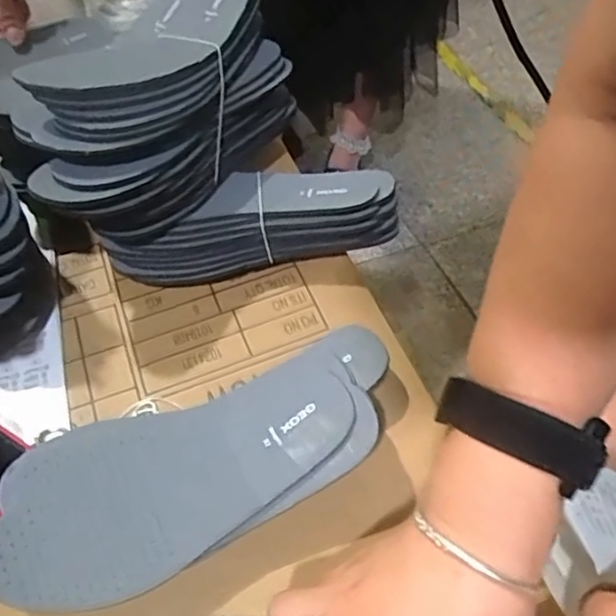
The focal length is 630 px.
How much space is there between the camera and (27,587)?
1.071ft

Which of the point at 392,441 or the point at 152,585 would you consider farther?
the point at 392,441

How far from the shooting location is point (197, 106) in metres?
0.439

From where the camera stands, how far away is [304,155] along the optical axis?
134.0cm

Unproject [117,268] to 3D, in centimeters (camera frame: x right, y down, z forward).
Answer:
(-14.4, -3.0, 47.4)

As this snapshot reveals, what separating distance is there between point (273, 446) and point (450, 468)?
0.118 metres

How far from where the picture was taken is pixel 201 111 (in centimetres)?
44.4

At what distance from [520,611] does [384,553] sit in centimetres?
6.1

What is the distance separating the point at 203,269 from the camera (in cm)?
47.6

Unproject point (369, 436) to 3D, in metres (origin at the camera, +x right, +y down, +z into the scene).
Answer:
(0.034, 0.071, 0.356)

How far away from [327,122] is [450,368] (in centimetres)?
56.2

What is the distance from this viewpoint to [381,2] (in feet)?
3.577

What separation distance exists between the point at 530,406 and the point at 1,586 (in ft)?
0.899

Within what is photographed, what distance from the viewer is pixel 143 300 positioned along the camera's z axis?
48.6 centimetres

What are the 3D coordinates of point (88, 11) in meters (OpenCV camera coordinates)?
(-0.788, -1.063, 2.213)

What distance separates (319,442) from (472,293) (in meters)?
0.945

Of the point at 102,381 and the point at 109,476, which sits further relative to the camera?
the point at 102,381

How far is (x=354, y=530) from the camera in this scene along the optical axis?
374 mm

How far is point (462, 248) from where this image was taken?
1.302m

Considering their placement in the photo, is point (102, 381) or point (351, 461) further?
point (102, 381)

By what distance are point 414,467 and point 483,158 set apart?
1.254 m

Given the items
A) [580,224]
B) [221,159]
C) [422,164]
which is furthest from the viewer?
[422,164]

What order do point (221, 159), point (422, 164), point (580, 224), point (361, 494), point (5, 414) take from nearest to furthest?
1. point (580, 224)
2. point (361, 494)
3. point (5, 414)
4. point (221, 159)
5. point (422, 164)
